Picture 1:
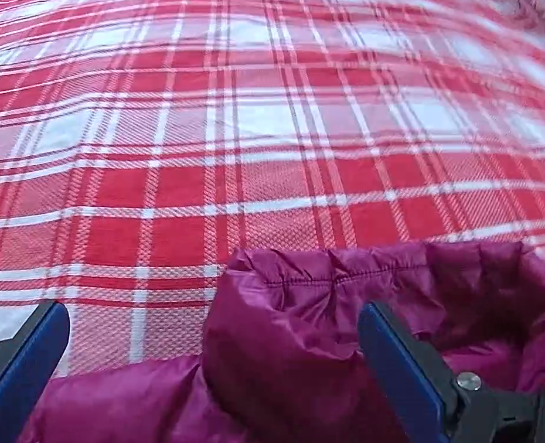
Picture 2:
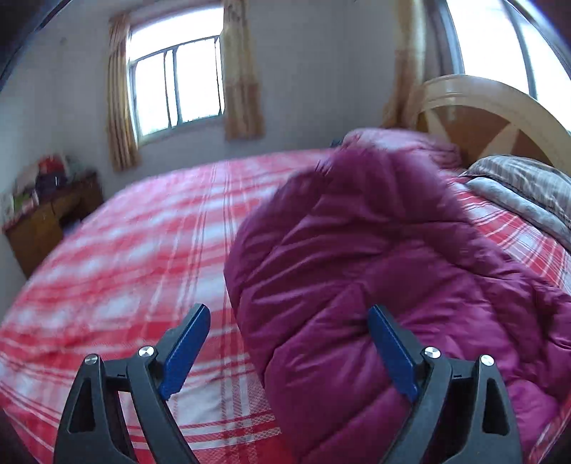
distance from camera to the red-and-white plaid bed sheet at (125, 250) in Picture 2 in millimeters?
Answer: That's 410 mm.
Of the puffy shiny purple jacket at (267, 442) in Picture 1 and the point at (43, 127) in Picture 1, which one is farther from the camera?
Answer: The point at (43, 127) in Picture 1, by depth.
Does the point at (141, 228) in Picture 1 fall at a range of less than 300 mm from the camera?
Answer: Yes.
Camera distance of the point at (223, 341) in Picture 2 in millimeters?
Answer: The camera is 213 mm from the point at (223, 341) in Picture 2.
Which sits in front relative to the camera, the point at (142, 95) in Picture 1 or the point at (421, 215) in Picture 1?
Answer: The nearer one is the point at (421, 215) in Picture 1.
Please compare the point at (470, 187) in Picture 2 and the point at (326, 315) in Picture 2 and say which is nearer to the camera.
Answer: Looks like the point at (326, 315) in Picture 2.
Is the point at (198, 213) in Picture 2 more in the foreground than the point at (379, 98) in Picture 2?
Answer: Yes.
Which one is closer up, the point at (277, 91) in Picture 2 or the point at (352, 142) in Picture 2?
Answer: The point at (352, 142) in Picture 2 is closer.
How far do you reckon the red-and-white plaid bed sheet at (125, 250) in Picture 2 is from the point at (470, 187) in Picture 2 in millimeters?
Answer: Looks like 1051 mm.
